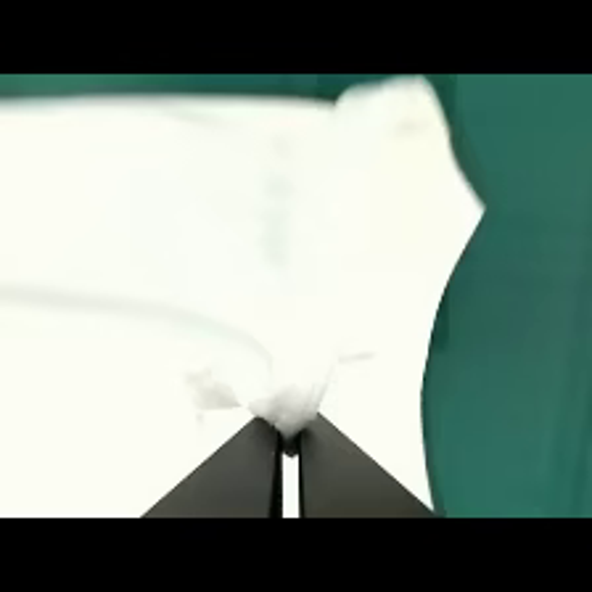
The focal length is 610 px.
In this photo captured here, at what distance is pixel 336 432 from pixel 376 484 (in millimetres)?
29

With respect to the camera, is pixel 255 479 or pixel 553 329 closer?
pixel 255 479

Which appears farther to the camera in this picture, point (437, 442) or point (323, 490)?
point (437, 442)

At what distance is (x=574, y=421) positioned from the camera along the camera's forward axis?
267 millimetres

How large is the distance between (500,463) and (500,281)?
8.3 cm

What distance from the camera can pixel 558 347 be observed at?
259 millimetres

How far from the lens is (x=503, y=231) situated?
0.822 ft

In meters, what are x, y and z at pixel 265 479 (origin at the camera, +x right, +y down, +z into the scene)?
(0.002, 0.031, 0.124)

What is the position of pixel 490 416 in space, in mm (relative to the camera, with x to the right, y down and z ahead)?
(103, 39, 269)

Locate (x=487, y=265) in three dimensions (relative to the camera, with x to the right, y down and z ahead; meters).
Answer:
(0.097, -0.027, 0.254)

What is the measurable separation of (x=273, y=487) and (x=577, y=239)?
188 millimetres

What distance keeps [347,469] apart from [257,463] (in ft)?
0.06

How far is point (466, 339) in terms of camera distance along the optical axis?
0.857 ft

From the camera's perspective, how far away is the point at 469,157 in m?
0.25

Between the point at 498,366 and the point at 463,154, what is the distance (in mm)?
91

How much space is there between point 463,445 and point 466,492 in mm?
24

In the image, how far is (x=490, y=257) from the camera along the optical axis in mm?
253

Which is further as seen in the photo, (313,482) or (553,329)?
(553,329)

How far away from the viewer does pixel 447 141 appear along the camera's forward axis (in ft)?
0.80

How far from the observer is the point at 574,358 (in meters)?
0.26

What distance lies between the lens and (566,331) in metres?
0.26
